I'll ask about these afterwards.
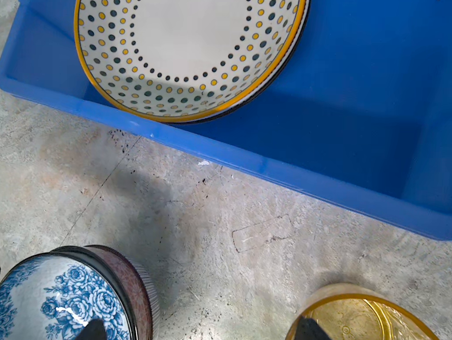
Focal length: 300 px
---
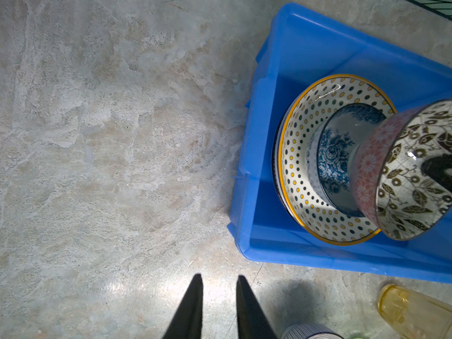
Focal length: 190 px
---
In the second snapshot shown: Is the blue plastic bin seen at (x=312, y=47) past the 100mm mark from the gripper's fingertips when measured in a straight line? yes
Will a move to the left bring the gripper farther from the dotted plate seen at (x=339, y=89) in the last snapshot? yes
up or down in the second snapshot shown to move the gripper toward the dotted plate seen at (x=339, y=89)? up
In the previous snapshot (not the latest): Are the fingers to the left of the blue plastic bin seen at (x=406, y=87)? yes
